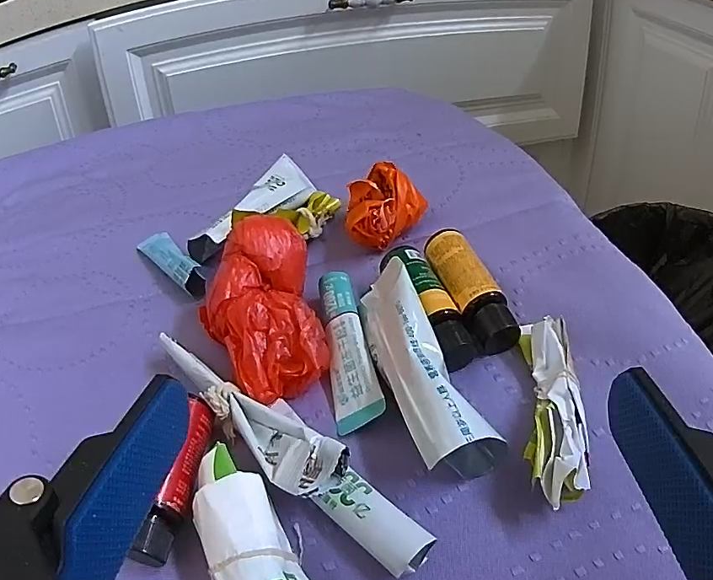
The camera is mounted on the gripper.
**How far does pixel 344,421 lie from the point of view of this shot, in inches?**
8.1

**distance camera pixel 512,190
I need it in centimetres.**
33.3

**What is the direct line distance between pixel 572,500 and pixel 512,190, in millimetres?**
227

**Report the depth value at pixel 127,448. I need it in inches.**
3.5

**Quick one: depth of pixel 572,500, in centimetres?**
15.9

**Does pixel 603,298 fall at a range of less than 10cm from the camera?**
No

